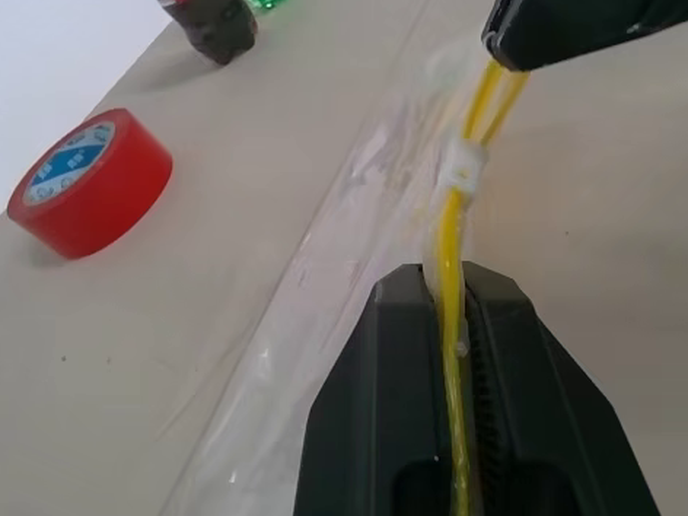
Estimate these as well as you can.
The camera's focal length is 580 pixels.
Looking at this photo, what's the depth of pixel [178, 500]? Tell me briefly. Approximately 223 millimetres.
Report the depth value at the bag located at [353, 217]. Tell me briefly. Approximately 261 millimetres.
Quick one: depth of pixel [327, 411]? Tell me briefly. 66 millimetres from the camera.
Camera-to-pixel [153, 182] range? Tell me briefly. It's 399 millimetres away.
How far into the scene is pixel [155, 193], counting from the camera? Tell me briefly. 401 millimetres.
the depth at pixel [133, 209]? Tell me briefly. Somewhere near 391 millimetres.
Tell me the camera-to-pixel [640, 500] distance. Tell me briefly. Approximately 56 millimetres.
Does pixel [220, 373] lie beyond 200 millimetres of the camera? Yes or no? Yes
